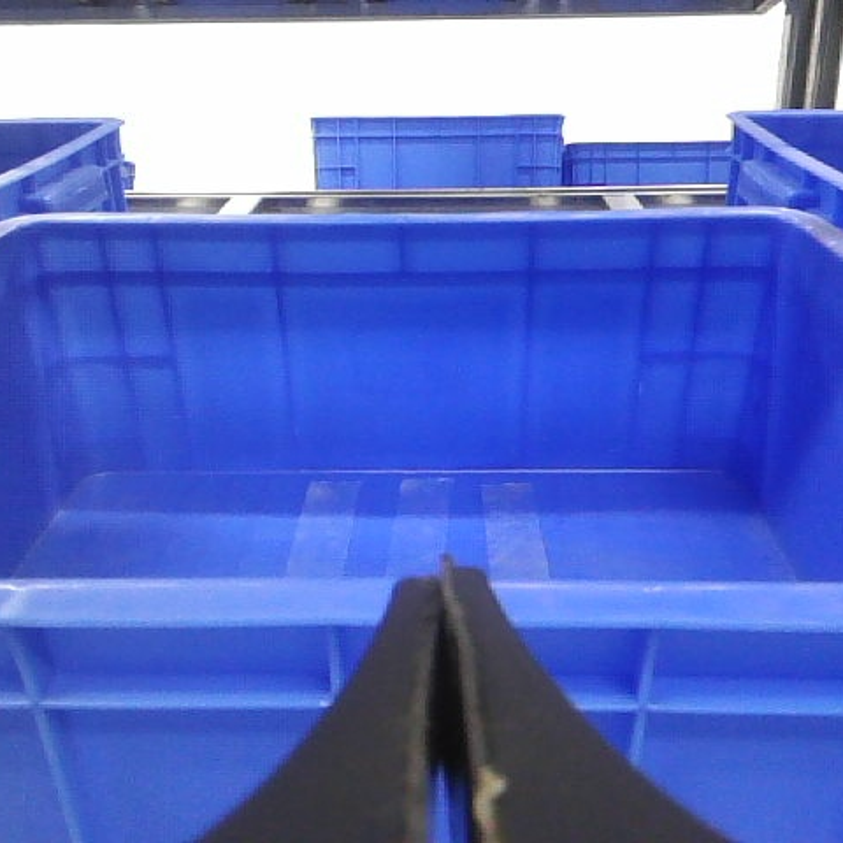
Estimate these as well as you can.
The Euclidean distance from the gripper fingertips to the blue bin @ column 171, row 446 is 419 millimetres.
